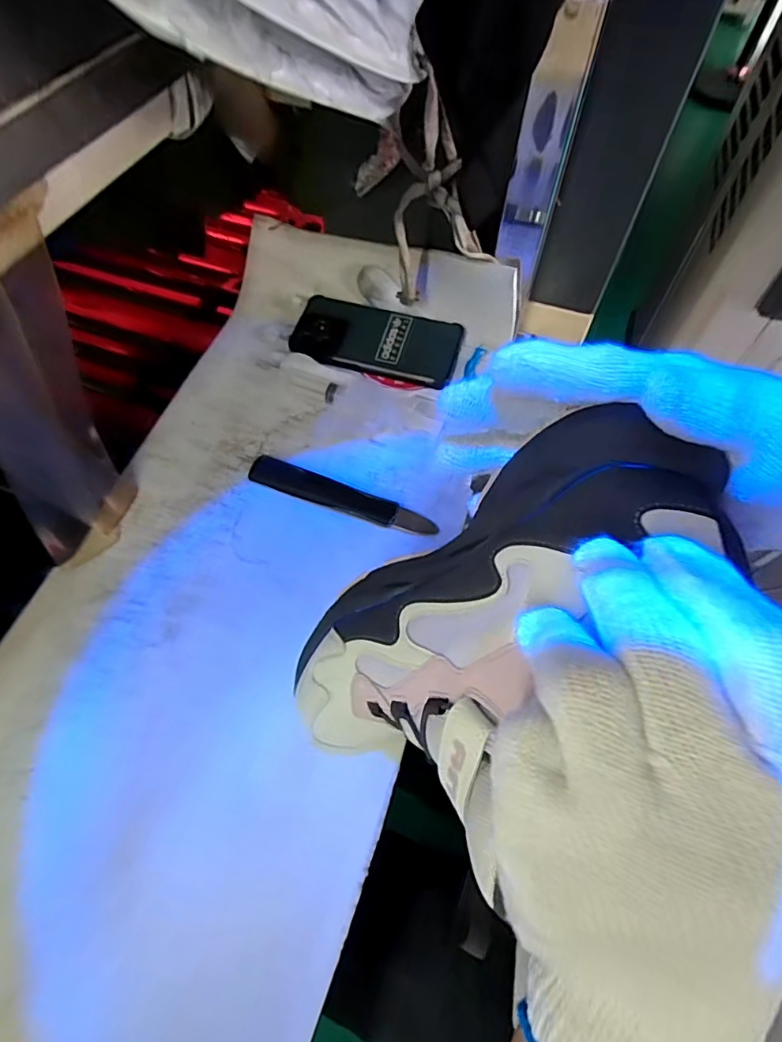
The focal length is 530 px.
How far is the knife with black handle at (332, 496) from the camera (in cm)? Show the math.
Edge pixels: (251, 465), (438, 533)
Physical size across the line of sight ≈ 17.1 cm
Apparent size = √((438 − 251)² + (533 − 465)²) = 199 px
Distance = focal length × physical size ÷ apparent size = 530 × 17.1 ÷ 199 = 45.5 cm
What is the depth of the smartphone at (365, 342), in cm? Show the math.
Edge pixels: (295, 325), (458, 359)
Physical size across the line of sight ≈ 16.8 cm
Apparent size = √((458 − 295)² + (359 − 325)²) = 167 px
Distance = focal length × physical size ÷ apparent size = 530 × 16.8 ÷ 167 = 53.3 cm
